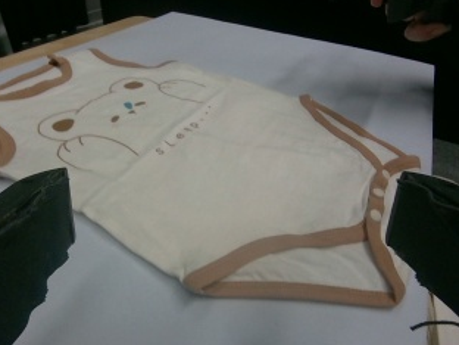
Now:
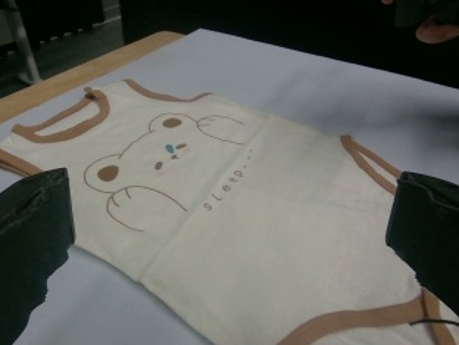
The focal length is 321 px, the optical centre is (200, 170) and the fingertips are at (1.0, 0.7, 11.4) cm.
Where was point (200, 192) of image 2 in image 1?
[154, 140]
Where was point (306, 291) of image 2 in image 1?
[250, 218]
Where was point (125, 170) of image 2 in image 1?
[81, 122]
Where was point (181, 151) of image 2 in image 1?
[139, 107]
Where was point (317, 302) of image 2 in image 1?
[259, 228]
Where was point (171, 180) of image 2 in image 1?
[126, 130]
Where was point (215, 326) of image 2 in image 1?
[153, 247]
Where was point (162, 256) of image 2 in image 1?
[107, 190]
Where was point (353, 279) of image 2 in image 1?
[298, 209]
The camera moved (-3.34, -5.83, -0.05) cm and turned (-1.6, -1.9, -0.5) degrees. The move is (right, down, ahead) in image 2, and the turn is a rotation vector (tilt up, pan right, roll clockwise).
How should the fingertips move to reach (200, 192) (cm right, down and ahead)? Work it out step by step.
In image 1: (154, 140)
Lens distortion: small
With the camera's turn undone = (154, 140) rotated by (1.6, 1.9, 0.5) degrees = (165, 131)
Shift in y = 131 - 192 = -61 px
Pixels from centre = 131 - 170 = -39 px
Depth = (focal length * move down - pixels from centre * move ahead) / shift = (321 * (-5.83) - (-39) * (-0.05)) / (-61) = (-1871.43 - 1.95) / (-61) = -1873.38 / (-61) = 30.7 cm
Right of the camera = (x - centre x) * depth / focal length = (200 - 200) * 30.7 / 321 = 0.0 cm
Down from the camera = (y - centre y) * depth / focal length = (192 - 170) * 30.7 / 321 = 2.1 cm
From the fingertips = (right, down, depth) - fingertips = (0.0, 2.1, 30.7) - (1.0, 0.7, 11.4) = (-1.0, 1.4, 19.3) cm
Would closing now pinch that exact spot? no
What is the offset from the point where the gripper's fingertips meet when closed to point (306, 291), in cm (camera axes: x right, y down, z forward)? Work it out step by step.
In image 1: (250, 218)
Lens distortion: small
With the camera's turn undone = (250, 218) rotated by (1.6, 1.9, 0.5) degrees = (260, 210)
Shift in y = 210 - 291 = -81 px
Pixels from centre = 210 - 170 = 40 px
Depth = (focal length * move down - pixels from centre * move ahead) / shift = (321 * (-5.83) - 40 * (-0.05)) / (-81) = (-1871.43 - (-2)) / (-81) = -1869.43 / (-81) = 23.1 cm
Right of the camera = (x - centre x) * depth / focal length = (306 - 200) * 23.1 / 321 = 7.6 cm
Down from the camera = (y - centre y) * depth / focal length = (291 - 170) * 23.1 / 321 = 8.7 cm
From the fingertips = (right, down, depth) - fingertips = (7.6, 8.7, 23.1) - (1.0, 0.7, 11.4) = (6.6, 8.0, 11.7) cm
Would closing now pinch that exact spot? no
